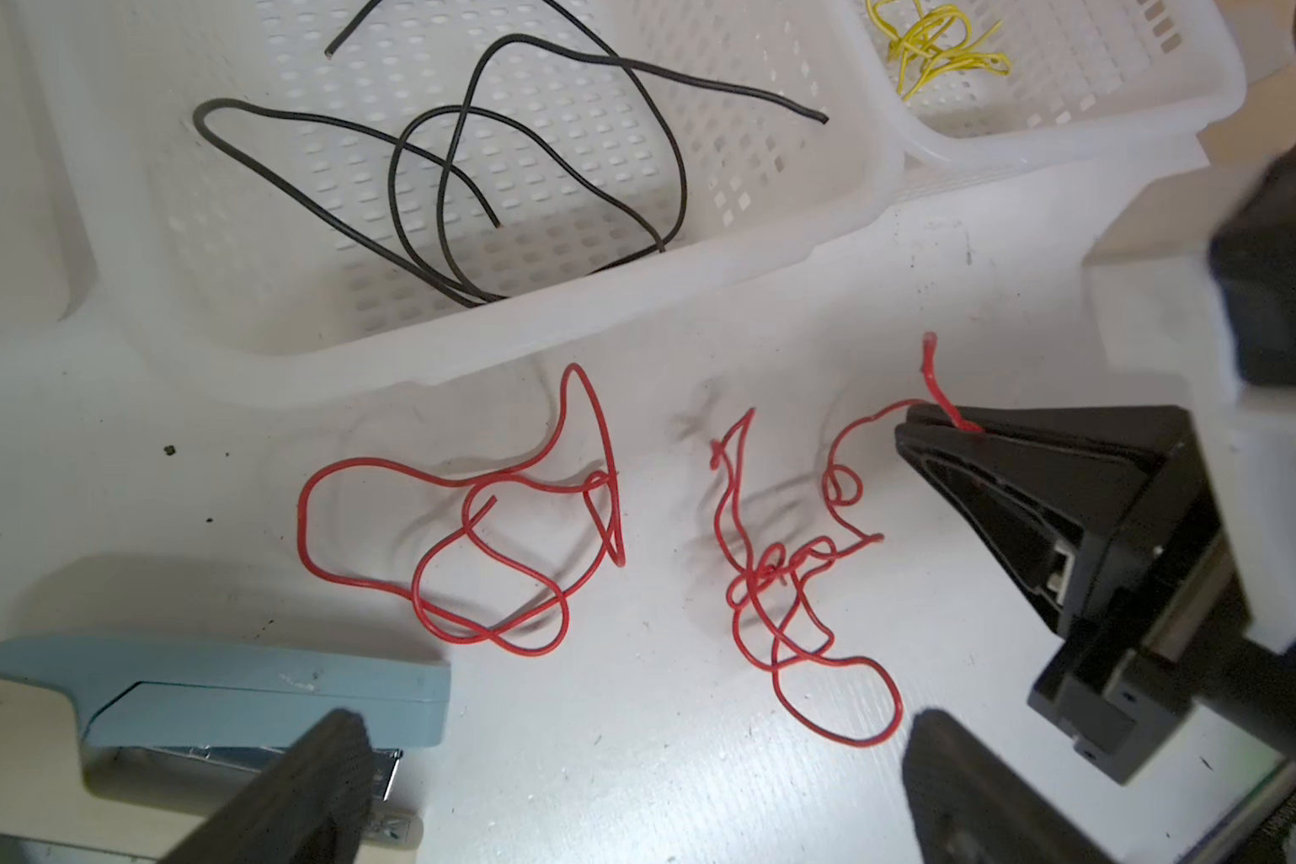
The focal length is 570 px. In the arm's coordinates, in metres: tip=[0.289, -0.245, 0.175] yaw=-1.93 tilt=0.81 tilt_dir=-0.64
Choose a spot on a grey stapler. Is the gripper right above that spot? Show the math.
Grey stapler: pixel (82, 740)
Spot straight below the gripper: (530, 666)
Gap right in the picture ≈ -0.138 m
Gap up in the picture ≈ -0.013 m
Picture right, in the arm's axes = (cos(yaw), sin(yaw)) = (cos(-1.93), sin(-1.93)) = (-0.352, -0.936)
Picture up, in the arm's axes = (-sin(yaw), cos(yaw)) = (0.936, -0.352)
Move = gap right × picture right + gap up × picture up = -0.138 × (-0.352, -0.936) + (-0.013) × (0.936, -0.352) = (0.036, 0.134) m
New position = tip + move = (0.289, -0.245) + (0.036, 0.134) = (0.325, -0.111) m
Distance to move = √(0.036² + 0.134²) = 0.139 m
Lined up (within 0.02 m)? 0.139 ≥ 0.02, so no
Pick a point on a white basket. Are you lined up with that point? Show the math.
White basket: pixel (200, 284)
Spot straight below the gripper: (530, 666)
Gap right in the picture ≈ -0.107 m
Gap up in the picture ≈ 0.104 m
Picture right, in the arm's axes = (cos(yaw), sin(yaw)) = (cos(-1.93), sin(-1.93)) = (-0.352, -0.936)
Picture up, in the arm's axes = (-sin(yaw), cos(yaw)) = (0.936, -0.352)
Move = gap right × picture right + gap up × picture up = -0.107 × (-0.352, -0.936) + 0.104 × (0.936, -0.352) = (0.135, 0.064) m
New position = tip + move = (0.289, -0.245) + (0.135, 0.064) = (0.424, -0.181) m
Distance to move = √(0.135² + 0.064²) = 0.149 m
Lined up (within 0.02 m)? 0.149 ≥ 0.02, so no
